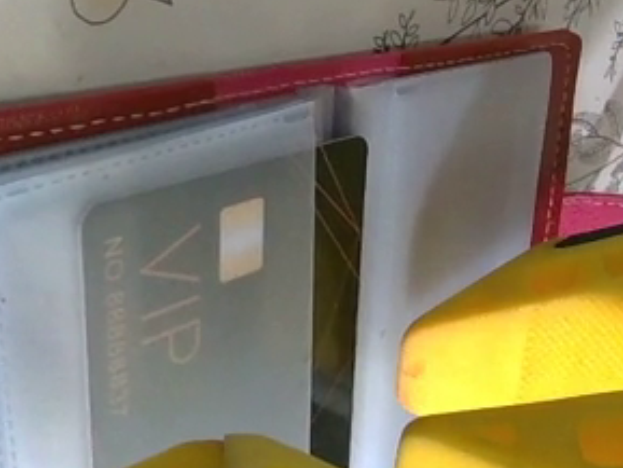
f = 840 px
### Depth-wise, which is further back, the grey VIP card at (192, 326) or the spot at (490, 346)?
the spot at (490, 346)

### depth of the spot at (399, 413)
[centimetres]
approximately 16.4 centimetres

### Farther one, the spot at (600, 177) or the spot at (167, 29)?
the spot at (600, 177)

### Can you tell how far the spot at (100, 54) is from the camera, in centimetres?
approximately 10.3 centimetres

### From where the camera stands, is the spot at (382, 238) or the spot at (589, 167) closer?
the spot at (382, 238)

### Estimate the real-world distance between the spot at (399, 413) and the grey VIP card at (192, 326). [centimetres]
approximately 6.3 centimetres

### Q: distance between the spot at (100, 54) and the spot at (600, 177), in centimetres?
approximately 16.3 centimetres

